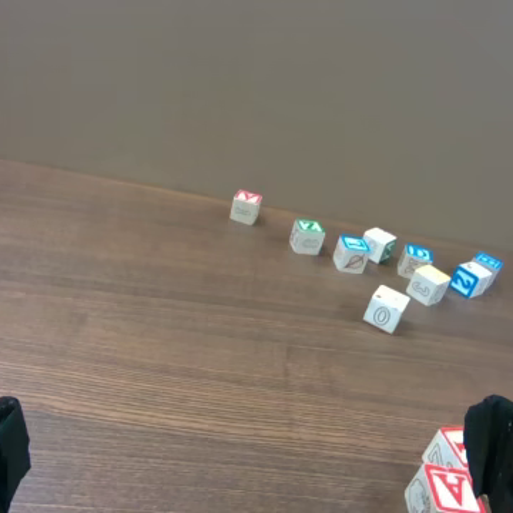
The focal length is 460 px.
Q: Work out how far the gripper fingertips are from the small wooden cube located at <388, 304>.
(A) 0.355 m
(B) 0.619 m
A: A
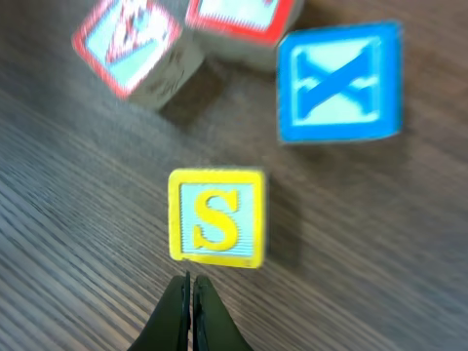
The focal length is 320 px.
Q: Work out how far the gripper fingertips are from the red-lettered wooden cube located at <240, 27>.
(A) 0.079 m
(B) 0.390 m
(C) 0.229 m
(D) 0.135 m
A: A
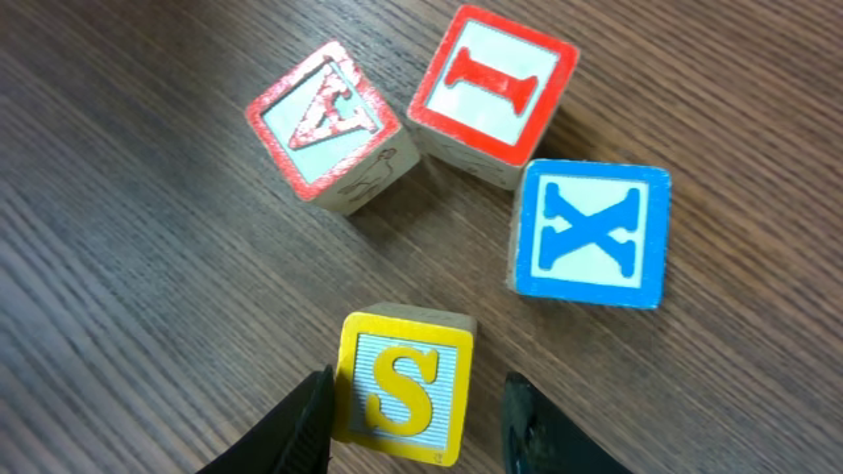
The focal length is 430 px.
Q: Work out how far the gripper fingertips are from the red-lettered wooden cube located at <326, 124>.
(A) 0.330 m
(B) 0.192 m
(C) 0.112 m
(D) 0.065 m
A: D
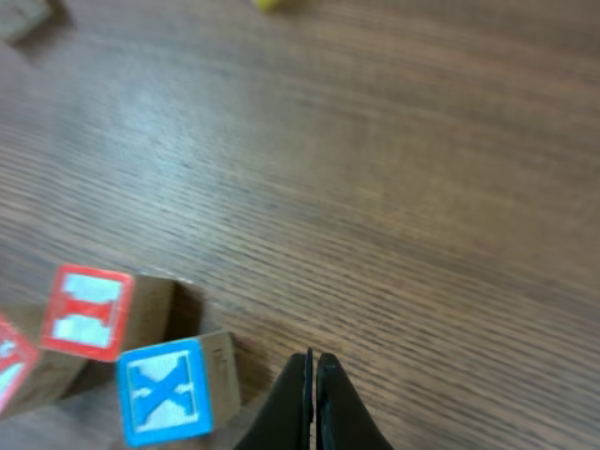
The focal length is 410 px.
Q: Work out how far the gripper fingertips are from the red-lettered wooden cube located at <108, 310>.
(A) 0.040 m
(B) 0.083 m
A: B
